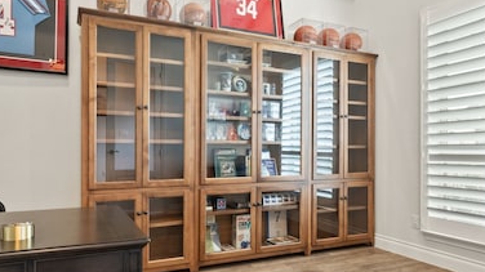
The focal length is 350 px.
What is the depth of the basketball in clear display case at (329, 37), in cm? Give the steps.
Opposite edges: (318, 33), (343, 37)
Real size ≈ 25.6 cm
Size in the image = sqrt((343 - 318)^2 + (37 - 33)^2) = 25 px
Depth = focal length * real size / size in the image = 350 * 25.6 / 25 = 358.4 cm
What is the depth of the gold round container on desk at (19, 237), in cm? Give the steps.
Opposite edges: (0, 235), (34, 235)
Real size ≈ 11.5 cm
Size in the image = 34 - 0 = 34 px
Depth = focal length * real size / size in the image = 350 * 11.5 / 34 = 118.4 cm
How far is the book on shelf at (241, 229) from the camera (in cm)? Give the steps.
Opposite edges: (242, 214), (242, 249)
Real size ≈ 31.7 cm
Size in the image = 249 - 214 = 35 px
Depth = focal length * real size / size in the image = 350 * 31.7 / 35 = 317.0 cm
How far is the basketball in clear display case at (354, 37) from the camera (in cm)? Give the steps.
Opposite edges: (341, 39), (367, 39)
Real size ≈ 26.9 cm
Size in the image = 367 - 341 = 26 px
Depth = focal length * real size / size in the image = 350 * 26.9 / 26 = 362.1 cm
